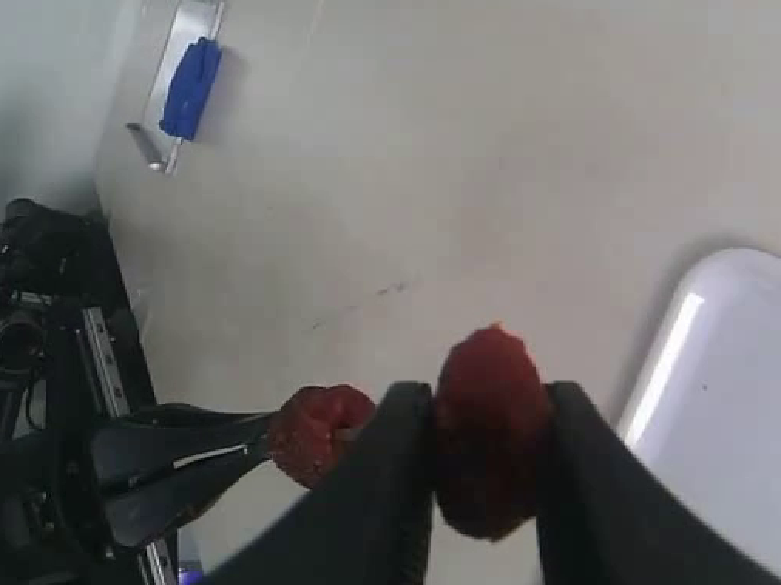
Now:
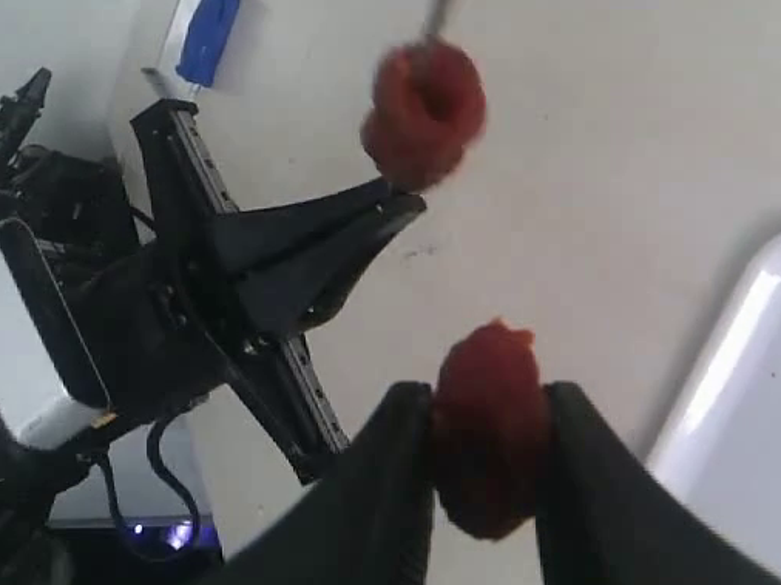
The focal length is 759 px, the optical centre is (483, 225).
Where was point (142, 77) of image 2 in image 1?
[127, 133]
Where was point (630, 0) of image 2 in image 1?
[573, 51]
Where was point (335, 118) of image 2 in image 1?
[311, 166]
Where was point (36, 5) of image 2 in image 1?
[22, 66]
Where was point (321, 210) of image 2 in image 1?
moved
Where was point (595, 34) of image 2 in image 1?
[543, 82]
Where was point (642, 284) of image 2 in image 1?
[590, 312]
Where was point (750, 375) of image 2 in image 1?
[684, 391]
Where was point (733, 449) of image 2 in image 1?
[672, 461]
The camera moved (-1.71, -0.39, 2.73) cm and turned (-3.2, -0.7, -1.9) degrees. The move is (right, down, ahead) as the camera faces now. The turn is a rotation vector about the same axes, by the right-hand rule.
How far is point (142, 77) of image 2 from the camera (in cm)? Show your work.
Match in image 1: (127, 133)
Lens distortion: small
Corrected for the turn = (127, 133) rotated by (3.2, 0.7, 1.9) degrees = (139, 79)
Shift in x = 139 - 142 = -3 px, too small to triangulate
Estimated depth ≈ 154.3 cm
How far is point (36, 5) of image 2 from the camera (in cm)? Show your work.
Match in image 1: (22, 66)
Lens distortion: small
Corrected for the turn = (22, 66) rotated by (3.2, 0.7, 1.9) degrees = (35, 7)
Shift in y = 7 - 5 = 2 px, too small to triangulate
Estimated depth ≈ 165.3 cm
